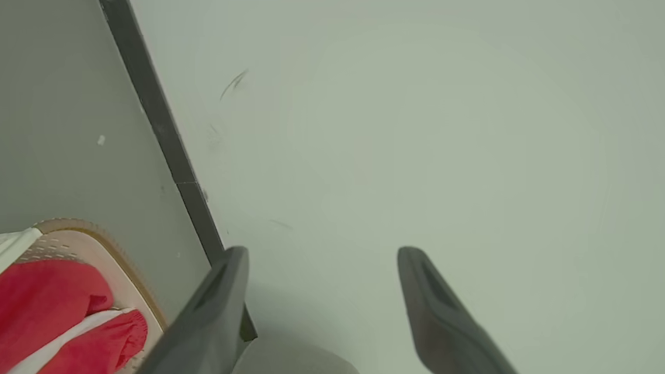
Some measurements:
depth separation point (x=141, y=284) to point (x=371, y=50): 104 millimeters.
camera proximity point (x=88, y=212) vs point (x=396, y=349): Point (x=88, y=212).
point (x=20, y=207) depth estimate: 410 millimeters.
